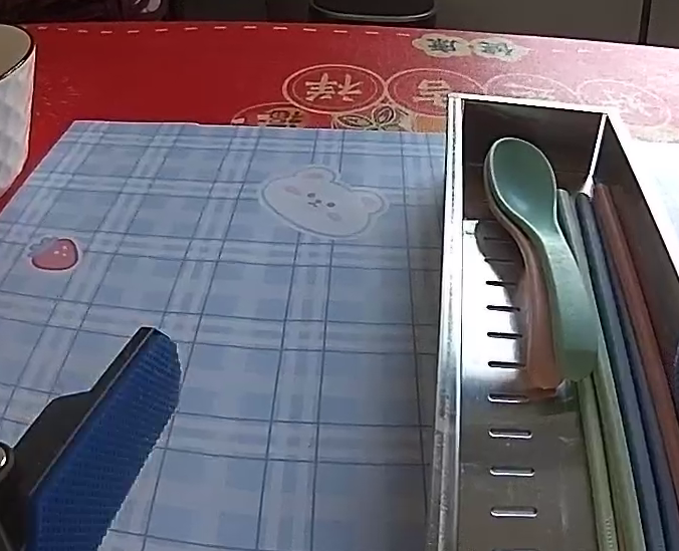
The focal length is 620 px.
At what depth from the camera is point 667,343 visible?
0.210 metres

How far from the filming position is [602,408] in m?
0.205

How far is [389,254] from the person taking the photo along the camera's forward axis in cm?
28.3

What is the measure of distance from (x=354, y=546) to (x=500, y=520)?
4.6 cm

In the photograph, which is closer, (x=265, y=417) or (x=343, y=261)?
(x=265, y=417)

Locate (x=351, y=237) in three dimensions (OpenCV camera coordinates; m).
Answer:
(0.005, -0.018, 0.293)

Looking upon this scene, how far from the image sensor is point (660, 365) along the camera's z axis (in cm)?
21.5

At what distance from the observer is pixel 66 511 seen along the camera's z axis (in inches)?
3.06

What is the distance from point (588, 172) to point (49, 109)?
36.0 centimetres

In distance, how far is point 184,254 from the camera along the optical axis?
0.282 m

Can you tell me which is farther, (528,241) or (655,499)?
(528,241)

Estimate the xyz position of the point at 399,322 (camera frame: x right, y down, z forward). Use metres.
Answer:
(0.024, 0.019, 0.250)

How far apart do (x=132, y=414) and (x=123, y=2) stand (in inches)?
28.33

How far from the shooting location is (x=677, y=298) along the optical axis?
20.6 centimetres

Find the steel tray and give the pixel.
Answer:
[458,387]

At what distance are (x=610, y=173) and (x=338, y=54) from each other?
262 mm

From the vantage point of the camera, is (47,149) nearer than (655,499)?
No

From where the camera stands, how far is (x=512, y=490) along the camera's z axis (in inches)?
7.43
